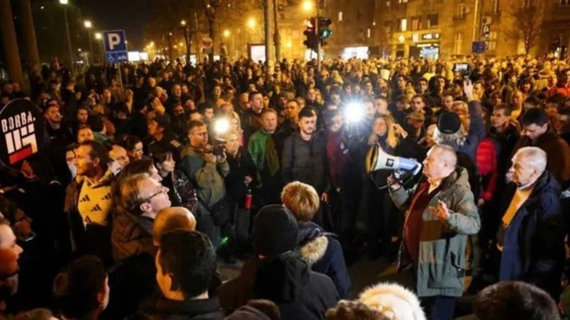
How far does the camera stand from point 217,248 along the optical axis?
21.4ft

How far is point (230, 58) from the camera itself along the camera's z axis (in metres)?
60.4

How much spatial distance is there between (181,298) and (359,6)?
79399 mm

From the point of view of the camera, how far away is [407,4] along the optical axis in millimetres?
65312

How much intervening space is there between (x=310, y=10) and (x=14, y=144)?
65.5 metres

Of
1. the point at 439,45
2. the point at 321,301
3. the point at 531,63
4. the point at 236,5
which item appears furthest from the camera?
the point at 439,45

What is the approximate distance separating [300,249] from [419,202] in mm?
1705

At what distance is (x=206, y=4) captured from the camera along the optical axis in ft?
103

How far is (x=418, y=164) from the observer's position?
5.07 m

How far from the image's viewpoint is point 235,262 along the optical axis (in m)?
6.75

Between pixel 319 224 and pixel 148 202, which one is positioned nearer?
pixel 148 202

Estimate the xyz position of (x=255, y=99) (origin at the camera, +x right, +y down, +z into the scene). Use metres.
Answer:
(-0.57, -1.17, 9.48)

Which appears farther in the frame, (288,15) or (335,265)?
(288,15)

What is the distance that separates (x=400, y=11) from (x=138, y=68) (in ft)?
163

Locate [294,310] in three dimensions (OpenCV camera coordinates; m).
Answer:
(0.06, 0.85, 2.78)

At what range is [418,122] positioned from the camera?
7137mm

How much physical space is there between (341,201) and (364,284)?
1310 mm

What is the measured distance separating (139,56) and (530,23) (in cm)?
4657

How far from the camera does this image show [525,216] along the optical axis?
4.32m

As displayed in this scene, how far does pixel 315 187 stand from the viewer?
673cm

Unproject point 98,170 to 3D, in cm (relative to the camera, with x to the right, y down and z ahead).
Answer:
(-169, 10, 446)

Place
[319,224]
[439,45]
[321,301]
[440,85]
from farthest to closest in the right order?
[439,45], [440,85], [319,224], [321,301]

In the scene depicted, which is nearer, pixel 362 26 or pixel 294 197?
pixel 294 197
